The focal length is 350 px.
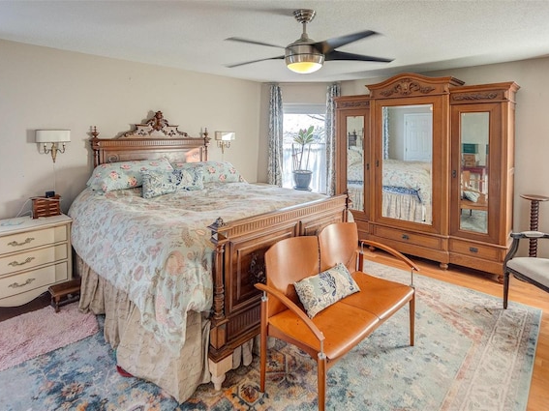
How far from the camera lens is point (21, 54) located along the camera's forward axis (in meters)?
3.30

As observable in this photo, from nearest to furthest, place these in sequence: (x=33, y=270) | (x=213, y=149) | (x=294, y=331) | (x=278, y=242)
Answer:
(x=294, y=331), (x=278, y=242), (x=33, y=270), (x=213, y=149)

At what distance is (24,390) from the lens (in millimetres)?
2114

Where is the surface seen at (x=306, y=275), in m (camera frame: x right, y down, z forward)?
(0.22, 0.48, 2.44)

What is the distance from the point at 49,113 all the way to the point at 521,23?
14.1ft

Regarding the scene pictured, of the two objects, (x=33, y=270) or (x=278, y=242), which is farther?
(x=33, y=270)

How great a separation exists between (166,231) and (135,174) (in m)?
1.73

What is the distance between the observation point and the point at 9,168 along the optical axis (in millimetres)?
3326

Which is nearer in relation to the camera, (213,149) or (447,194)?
(447,194)

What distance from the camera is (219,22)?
271 cm

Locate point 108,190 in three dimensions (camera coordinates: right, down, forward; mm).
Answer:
(-1669, -157, 3491)

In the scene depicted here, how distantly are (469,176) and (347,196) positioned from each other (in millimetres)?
1628

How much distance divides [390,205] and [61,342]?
3.88m

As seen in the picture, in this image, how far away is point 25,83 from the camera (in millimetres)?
3346

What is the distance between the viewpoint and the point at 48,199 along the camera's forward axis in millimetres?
3380

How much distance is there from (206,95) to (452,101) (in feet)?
10.4

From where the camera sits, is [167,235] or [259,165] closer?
[167,235]

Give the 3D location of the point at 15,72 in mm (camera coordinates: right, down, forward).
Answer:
(-2465, -1275, 3278)

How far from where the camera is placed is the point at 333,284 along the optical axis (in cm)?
242

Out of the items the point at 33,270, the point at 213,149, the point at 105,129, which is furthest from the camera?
the point at 213,149

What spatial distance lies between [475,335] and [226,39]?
3238mm

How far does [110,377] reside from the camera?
7.34ft

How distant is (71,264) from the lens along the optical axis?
3340 mm
